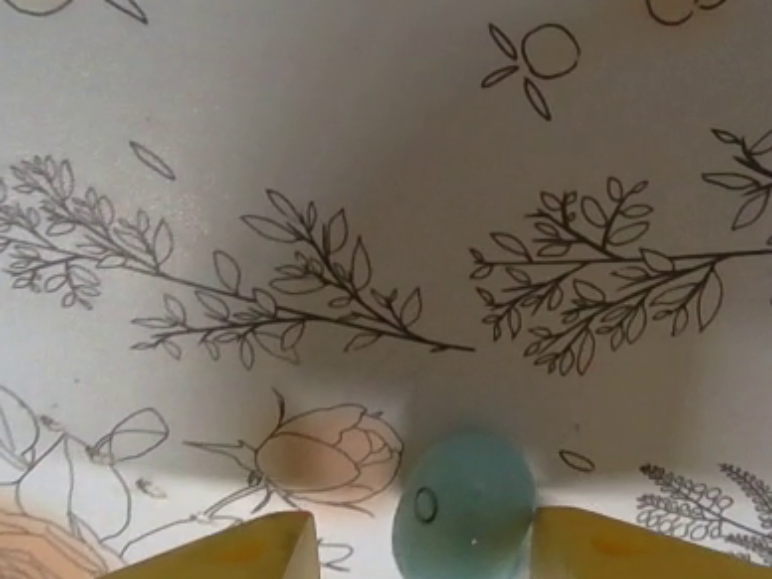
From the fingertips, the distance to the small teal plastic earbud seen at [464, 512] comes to 0.006 meters.
